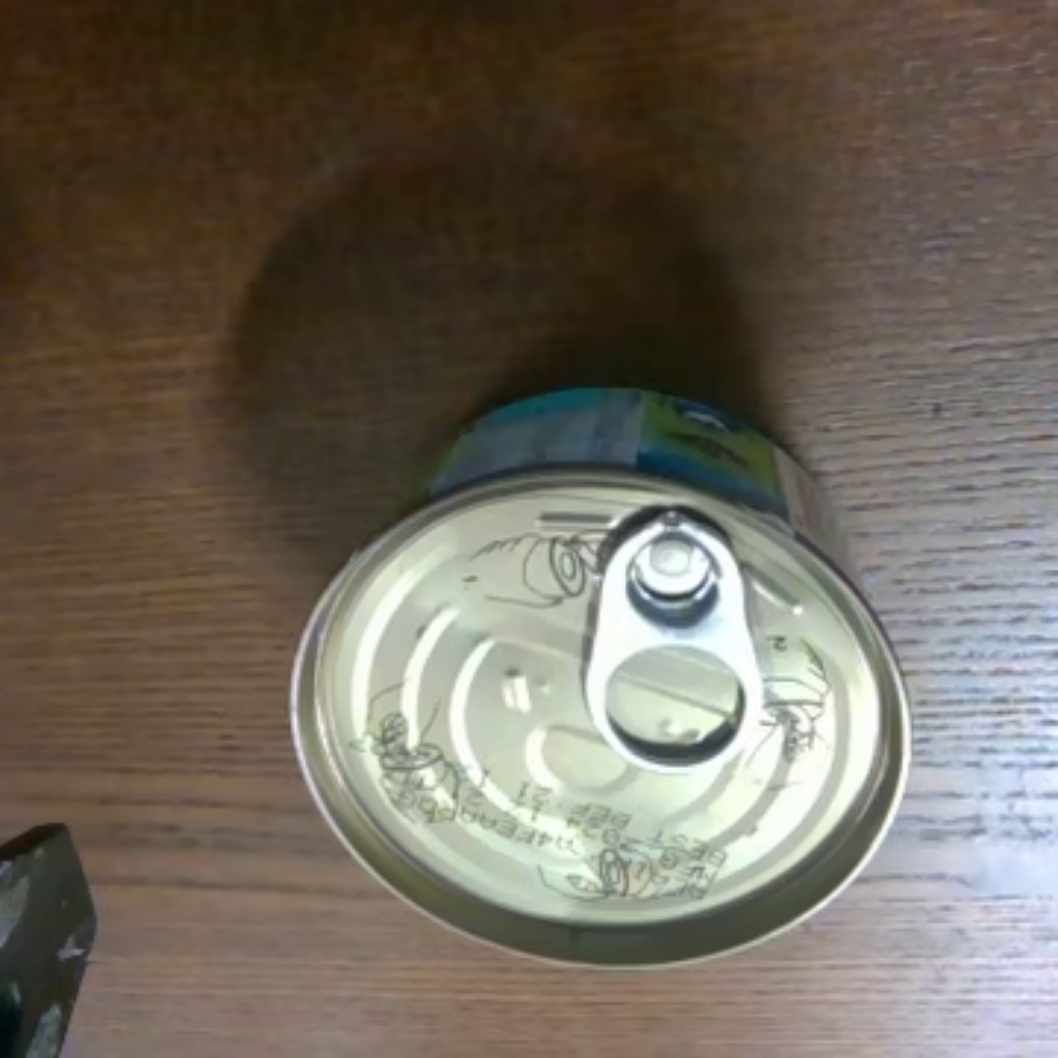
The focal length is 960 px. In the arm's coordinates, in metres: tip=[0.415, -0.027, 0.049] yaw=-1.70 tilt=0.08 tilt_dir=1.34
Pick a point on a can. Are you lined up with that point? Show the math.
Can: pixel (601, 721)
Where the gripper would land: (602, 719)
Error right in the image ~ 0.000 m
Error up in the image ~ 0.000 m
Image right, in the arm's axes = (cos(yaw), sin(yaw)) = (cos(-1.70), sin(-1.70)) = (-0.129, -0.992)
Image up, in the arm's axes = (-sin(yaw), cos(yaw)) = (0.992, -0.129)
Move = error right * image right + error up * image up = 0.000 * (-0.129, -0.992) + 0.000 * (0.992, -0.129) = (0.000, 0.000) m
New position = tip + move = (0.415, -0.027) + (0.000, 0.000) = (0.415, -0.027) m
Distance to move = sqrt(0.000**2 + 0.000**2) = 0.000 m
Lined up (within 0.02 m)? 0.000 < 0.02, so yes
